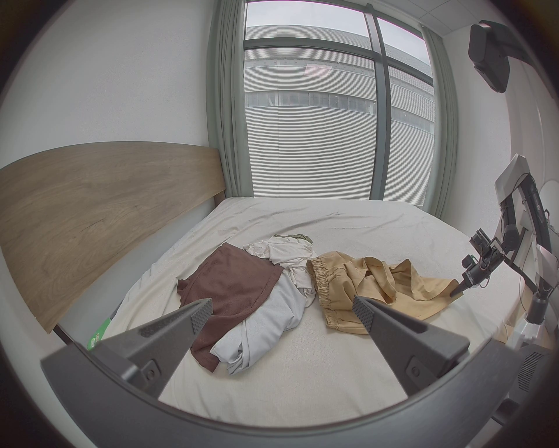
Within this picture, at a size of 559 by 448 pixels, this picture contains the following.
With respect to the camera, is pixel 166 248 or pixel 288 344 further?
pixel 166 248

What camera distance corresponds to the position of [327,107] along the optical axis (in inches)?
46.93

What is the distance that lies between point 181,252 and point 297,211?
751 millimetres

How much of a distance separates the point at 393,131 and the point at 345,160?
0.627 meters

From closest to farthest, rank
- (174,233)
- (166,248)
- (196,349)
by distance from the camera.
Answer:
(196,349), (166,248), (174,233)

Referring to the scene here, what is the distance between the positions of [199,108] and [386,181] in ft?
6.244

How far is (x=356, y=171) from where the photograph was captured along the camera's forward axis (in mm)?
1437

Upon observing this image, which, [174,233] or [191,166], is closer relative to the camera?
[174,233]

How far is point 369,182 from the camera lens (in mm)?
1483

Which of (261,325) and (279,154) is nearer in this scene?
(261,325)

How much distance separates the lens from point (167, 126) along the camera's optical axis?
625 millimetres

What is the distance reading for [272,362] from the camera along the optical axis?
9.48 inches

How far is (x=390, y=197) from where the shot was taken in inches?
56.61

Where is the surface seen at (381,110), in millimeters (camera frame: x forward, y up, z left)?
(1115, 1154, -1042)

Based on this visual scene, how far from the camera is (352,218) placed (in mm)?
918

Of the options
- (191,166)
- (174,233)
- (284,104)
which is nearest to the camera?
(174,233)

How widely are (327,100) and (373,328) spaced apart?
5.639ft

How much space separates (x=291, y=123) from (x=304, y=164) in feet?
1.341

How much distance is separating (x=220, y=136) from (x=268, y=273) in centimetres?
125.9

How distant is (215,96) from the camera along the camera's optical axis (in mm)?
1000

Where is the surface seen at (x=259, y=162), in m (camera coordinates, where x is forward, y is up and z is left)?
(1.392, 0.605, 0.190)

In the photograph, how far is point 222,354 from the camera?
21.1 centimetres

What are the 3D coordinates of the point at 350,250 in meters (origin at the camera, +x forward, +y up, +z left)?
(0.607, -0.111, -0.305)
